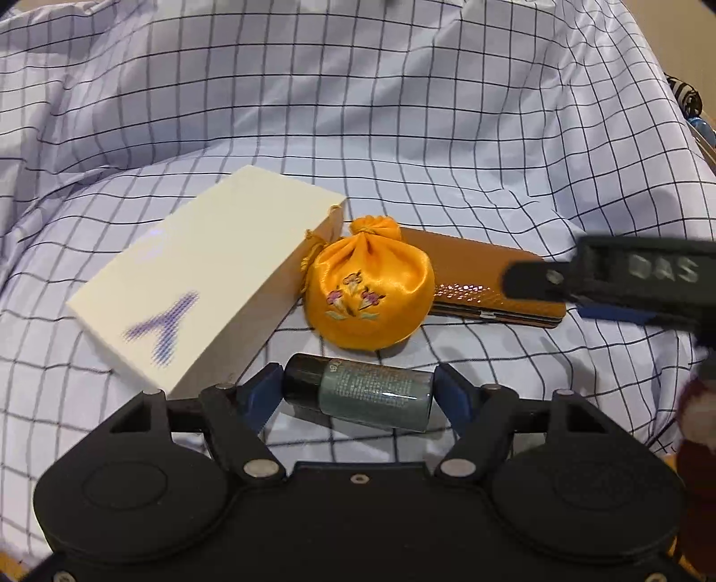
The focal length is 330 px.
Operator: Looking at this photo, what's the depth of the orange satin pouch near x=372, y=295?
Robot: The distance between the lens and the orange satin pouch near x=372, y=295 is 18.3 centimeters.
Operator: Between the small grey-green bottle near x=363, y=396 and the white box near x=202, y=277, which is nearer the lens?
Robot: Of the white box near x=202, y=277 and the small grey-green bottle near x=363, y=396, the shallower in depth is the small grey-green bottle.
Operator: Tell me how far into the scene the spot at pixel x=338, y=328 sits, measured from the camera.
Robot: From the viewpoint of this photo, the spot at pixel x=338, y=328 is 19.3 centimeters away.
Operator: How far from the camera would you say the checked cloth near x=403, y=147 is?
Robot: The depth of the checked cloth near x=403, y=147 is 40.0 centimeters.
Operator: Can you tell how far the brown case near x=483, y=280 is from the camera?
Robot: The distance from the camera to the brown case near x=483, y=280 comes out to 24.9 centimeters.
Operator: So which is further, the spot at pixel x=489, y=417 or the spot at pixel x=411, y=132?
Robot: Of the spot at pixel x=489, y=417 and the spot at pixel x=411, y=132, the more remote from the camera is the spot at pixel x=411, y=132.
Operator: Distance of the spot at pixel x=562, y=376 from the lens?
Robot: The spot at pixel x=562, y=376 has a depth from the camera of 20.4 centimeters.
